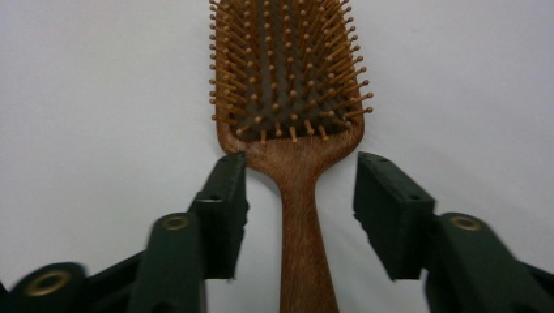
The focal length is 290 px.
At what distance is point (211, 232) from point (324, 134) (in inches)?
3.75

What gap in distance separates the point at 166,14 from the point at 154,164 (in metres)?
0.116

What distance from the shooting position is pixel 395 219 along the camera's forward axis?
7.3 cm

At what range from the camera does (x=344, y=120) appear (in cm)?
15.4

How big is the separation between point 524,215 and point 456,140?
52mm

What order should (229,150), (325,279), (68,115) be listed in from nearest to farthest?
(325,279)
(229,150)
(68,115)

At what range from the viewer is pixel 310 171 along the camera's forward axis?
0.148 m

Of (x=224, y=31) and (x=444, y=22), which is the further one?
(x=444, y=22)

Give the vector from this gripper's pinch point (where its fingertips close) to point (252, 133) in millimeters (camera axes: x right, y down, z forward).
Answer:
(-21, -18, 39)

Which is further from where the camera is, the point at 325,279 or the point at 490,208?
the point at 490,208

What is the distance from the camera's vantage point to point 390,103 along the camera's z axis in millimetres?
178

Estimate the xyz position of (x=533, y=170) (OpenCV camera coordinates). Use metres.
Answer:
(0.147, 0.008, 0.161)

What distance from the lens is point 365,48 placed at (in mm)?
193

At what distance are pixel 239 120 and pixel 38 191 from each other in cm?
12.3

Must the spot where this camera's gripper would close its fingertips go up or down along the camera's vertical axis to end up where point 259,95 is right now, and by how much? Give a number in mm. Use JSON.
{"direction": "up", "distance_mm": 39}

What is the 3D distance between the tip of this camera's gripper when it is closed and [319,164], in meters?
0.040

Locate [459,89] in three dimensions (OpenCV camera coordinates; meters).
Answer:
(0.117, -0.043, 0.181)

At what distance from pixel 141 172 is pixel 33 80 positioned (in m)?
0.105

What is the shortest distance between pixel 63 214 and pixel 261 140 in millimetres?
118

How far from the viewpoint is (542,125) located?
17.0 cm

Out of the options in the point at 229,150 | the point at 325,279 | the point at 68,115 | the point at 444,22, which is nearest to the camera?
the point at 325,279

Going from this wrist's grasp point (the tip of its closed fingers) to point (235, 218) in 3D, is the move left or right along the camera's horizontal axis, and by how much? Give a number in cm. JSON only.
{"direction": "left", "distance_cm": 2.0}

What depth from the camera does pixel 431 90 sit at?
18.1 cm

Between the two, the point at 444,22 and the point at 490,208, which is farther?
the point at 444,22

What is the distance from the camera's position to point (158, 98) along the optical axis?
18.1 centimetres

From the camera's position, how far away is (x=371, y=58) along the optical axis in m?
0.191

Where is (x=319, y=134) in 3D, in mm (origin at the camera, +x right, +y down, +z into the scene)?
(23, -11, 154)
